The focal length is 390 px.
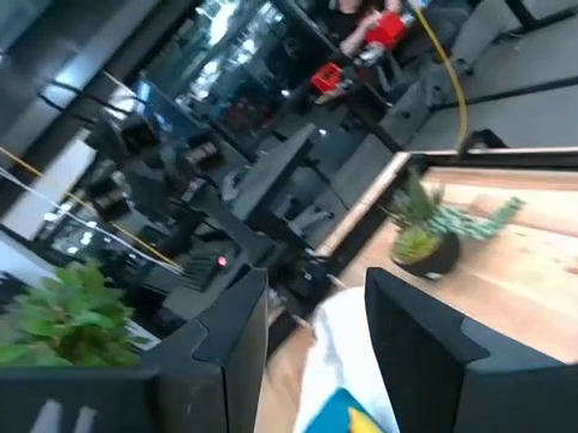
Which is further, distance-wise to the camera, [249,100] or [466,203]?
[249,100]

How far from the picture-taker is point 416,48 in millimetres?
3182

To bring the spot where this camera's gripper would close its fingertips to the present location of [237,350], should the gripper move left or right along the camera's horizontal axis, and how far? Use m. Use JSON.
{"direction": "left", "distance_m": 0.018}

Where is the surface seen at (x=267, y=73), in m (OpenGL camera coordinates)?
(-0.216, 1.456, -3.997)

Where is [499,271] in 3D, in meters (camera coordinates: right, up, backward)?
(0.267, -0.070, -0.498)

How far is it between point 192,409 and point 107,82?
13.547 feet

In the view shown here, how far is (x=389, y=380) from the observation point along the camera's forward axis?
0.288 feet

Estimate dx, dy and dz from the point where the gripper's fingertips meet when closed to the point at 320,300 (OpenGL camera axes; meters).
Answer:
(0.055, -0.151, -0.685)

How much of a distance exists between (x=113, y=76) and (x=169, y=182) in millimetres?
3656

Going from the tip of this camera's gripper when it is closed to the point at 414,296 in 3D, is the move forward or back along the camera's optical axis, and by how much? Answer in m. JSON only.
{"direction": "back", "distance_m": 0.024}

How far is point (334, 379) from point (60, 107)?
12.535ft

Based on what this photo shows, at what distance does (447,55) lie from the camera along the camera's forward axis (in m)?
3.454

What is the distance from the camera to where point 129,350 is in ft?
1.662

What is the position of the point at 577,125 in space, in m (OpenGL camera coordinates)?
(1.427, 0.450, -1.937)

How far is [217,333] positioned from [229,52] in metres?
4.203

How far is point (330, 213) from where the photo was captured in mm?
3465

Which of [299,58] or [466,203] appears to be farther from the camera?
[299,58]

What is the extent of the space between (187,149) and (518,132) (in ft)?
7.599

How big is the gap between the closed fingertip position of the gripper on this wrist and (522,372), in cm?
6.5

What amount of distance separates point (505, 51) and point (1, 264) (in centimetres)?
461.2

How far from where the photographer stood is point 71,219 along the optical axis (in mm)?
3661

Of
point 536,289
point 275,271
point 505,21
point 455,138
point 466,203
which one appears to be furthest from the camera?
point 505,21

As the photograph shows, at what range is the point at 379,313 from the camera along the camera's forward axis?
9.3 centimetres

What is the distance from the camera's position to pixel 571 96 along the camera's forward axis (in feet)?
6.983

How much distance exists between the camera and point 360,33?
2.710 m

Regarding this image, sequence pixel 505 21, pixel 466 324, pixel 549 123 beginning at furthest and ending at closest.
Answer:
pixel 505 21, pixel 549 123, pixel 466 324
